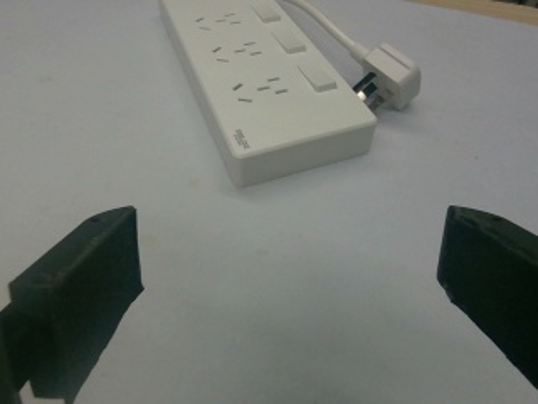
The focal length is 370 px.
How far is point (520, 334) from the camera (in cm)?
7.3
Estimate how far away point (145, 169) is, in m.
0.215
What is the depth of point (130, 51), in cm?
29.2
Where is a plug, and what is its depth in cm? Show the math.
Position in the image: (387, 88)
Edges: (385, 44), (385, 105)
Size in pixels = 105 - 44 = 61 px
Actual size ~ 3.9 cm
Distance = focal length * actual size / size in pixels = 370 * 3.9 / 61 = 23.7 cm
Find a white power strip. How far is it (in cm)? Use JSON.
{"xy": [291, 122], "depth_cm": 20.3}
